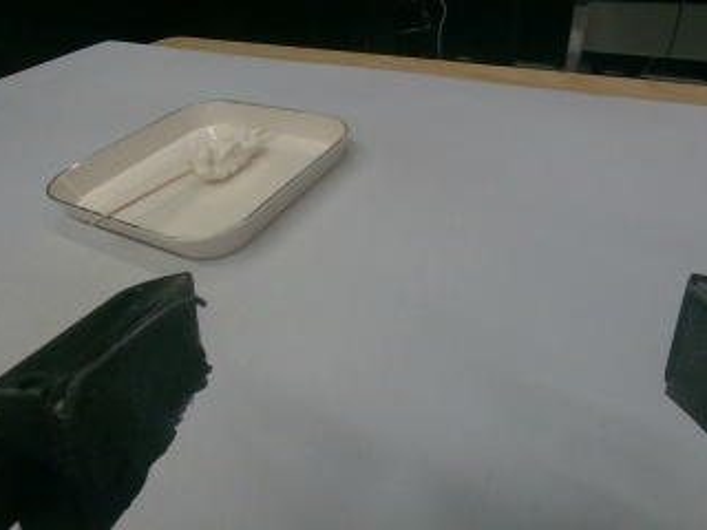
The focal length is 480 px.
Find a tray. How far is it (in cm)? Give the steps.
Location: (197, 217)
Edge pixels: (109, 230), (328, 115)
Apparent span = sqrt((328 - 109)^2 + (230 - 115)^2) = 247 px
True span: about 15.7 cm
Depth = focal length * true span / apparent span = 480 * 15.7 / 247 = 30.5 cm
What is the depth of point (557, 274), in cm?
22.1
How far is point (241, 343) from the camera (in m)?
0.206
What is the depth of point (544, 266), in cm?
22.7
